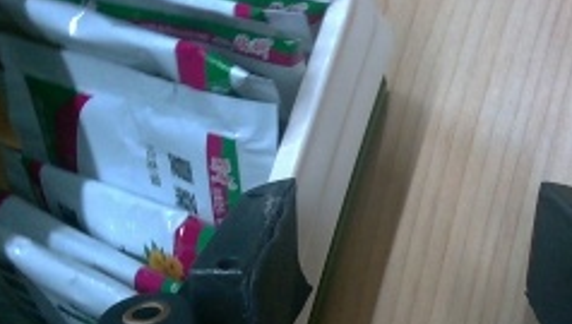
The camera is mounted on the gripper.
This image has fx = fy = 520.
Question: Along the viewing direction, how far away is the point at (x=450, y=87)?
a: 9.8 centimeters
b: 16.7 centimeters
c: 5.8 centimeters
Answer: b: 16.7 centimeters

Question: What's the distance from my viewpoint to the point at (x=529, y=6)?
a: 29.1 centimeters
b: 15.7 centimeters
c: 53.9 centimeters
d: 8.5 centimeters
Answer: b: 15.7 centimeters

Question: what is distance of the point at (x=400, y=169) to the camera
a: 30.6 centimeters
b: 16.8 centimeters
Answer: b: 16.8 centimeters

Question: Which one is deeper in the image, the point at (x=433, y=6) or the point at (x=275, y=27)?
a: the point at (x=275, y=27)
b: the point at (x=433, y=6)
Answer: b: the point at (x=433, y=6)

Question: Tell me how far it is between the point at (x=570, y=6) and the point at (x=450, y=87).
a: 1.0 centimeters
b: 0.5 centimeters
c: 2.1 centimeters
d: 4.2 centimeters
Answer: d: 4.2 centimeters

